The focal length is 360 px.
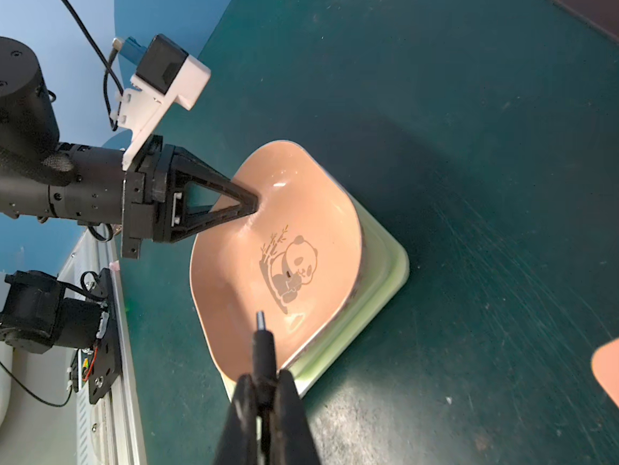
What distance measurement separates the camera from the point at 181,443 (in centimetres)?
35.8

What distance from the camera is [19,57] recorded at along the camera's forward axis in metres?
0.176

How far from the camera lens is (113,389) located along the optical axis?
464mm

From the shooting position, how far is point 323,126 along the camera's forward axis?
37.0 cm

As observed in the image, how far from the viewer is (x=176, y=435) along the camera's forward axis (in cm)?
36.6

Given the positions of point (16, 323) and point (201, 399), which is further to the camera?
point (16, 323)

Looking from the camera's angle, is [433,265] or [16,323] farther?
[16,323]

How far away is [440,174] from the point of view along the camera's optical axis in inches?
10.87

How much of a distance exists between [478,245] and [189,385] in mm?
300

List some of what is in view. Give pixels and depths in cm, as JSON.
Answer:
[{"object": "small black barrel plug", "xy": [261, 338], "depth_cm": 9.7}]

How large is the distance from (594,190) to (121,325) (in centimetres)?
53.6

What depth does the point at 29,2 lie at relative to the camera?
49.9cm

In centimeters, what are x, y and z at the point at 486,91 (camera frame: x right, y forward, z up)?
(12.5, 27.3, 9.5)

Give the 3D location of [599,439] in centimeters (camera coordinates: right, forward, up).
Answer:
(12.8, 19.4, -8.5)

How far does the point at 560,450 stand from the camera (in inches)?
7.89

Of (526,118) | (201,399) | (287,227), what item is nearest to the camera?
(526,118)

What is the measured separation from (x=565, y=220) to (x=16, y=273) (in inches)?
22.10

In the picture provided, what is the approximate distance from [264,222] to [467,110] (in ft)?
0.573
